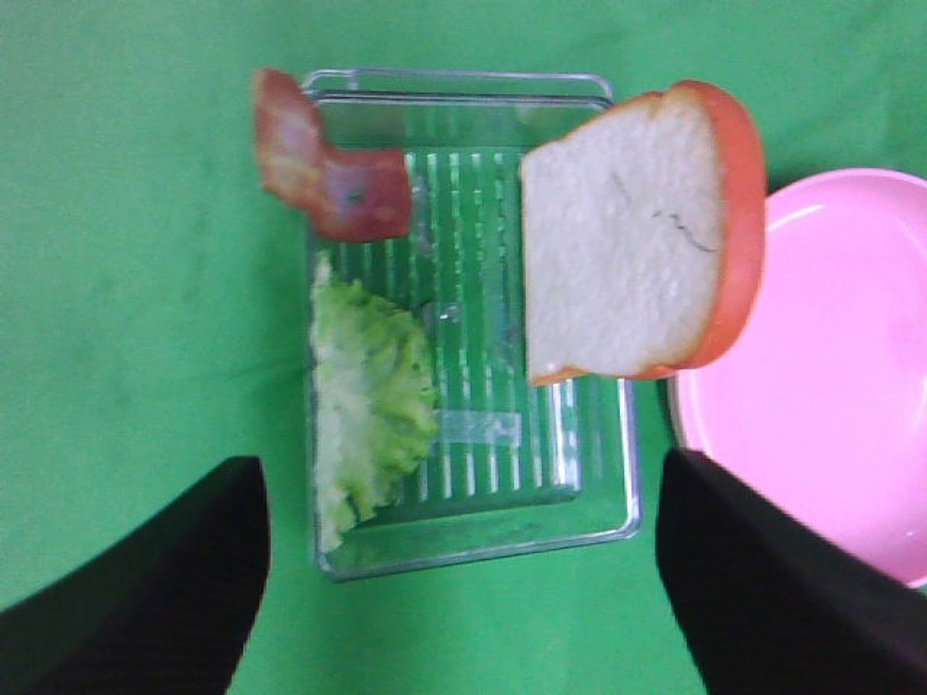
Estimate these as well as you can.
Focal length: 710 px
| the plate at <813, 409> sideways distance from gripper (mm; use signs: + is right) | +184 |
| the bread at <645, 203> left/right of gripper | right |
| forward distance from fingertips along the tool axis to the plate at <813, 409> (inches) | 9 |
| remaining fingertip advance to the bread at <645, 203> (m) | 0.15 |
